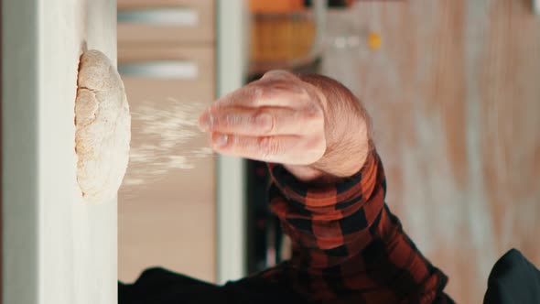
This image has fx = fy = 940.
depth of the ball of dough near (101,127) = 34.0 in
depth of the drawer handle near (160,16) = 74.0 in
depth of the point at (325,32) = 84.6 in
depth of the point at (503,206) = 73.9 in
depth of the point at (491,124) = 75.0 in
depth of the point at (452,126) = 76.8 in
